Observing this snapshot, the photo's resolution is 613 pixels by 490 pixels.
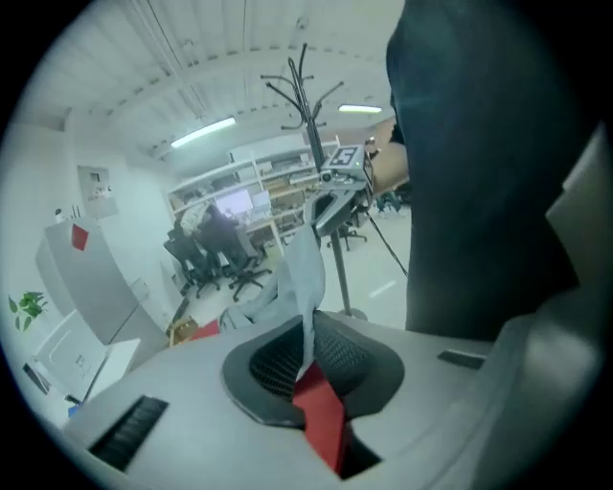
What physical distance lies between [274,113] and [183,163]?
2.453 meters

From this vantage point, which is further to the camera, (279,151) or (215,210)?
(279,151)

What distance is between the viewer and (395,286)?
1.395m

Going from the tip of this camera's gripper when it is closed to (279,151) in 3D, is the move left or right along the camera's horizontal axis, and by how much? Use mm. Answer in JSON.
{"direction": "left", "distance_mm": 629}

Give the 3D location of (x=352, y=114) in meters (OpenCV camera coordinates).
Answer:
(1.195, -3.458, 3.075)

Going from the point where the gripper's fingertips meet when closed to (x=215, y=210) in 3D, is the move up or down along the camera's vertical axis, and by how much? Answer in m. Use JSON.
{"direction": "up", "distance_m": 0.383}

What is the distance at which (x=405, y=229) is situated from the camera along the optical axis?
2.432m

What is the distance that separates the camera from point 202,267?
5.947ft

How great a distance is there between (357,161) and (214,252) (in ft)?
5.481

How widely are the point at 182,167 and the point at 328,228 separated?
436.6 centimetres

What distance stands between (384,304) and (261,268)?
1.844 meters

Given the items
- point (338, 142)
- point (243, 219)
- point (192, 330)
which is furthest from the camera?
point (338, 142)

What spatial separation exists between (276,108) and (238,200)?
2.193m

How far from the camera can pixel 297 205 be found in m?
3.276

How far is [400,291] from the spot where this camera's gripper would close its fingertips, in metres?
1.604

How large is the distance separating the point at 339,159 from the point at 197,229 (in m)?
1.438

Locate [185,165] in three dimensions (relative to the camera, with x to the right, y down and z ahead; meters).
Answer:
(-3.023, -1.877, 2.649)

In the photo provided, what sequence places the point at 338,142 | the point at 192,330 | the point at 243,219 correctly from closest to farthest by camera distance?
the point at 192,330, the point at 243,219, the point at 338,142

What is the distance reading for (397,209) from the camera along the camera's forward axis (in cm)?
320.8

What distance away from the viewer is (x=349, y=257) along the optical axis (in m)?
2.061

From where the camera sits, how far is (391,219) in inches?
115.43

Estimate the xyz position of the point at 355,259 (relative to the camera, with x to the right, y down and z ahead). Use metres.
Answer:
(0.669, 0.262, 1.992)

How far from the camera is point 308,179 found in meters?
3.014

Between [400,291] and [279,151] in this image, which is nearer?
[400,291]

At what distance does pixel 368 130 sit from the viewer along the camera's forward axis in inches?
145.42

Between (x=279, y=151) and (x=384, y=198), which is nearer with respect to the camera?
(x=279, y=151)

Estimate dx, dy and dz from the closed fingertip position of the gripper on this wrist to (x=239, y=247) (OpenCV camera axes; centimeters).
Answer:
(-79.5, 1.4, 144.9)
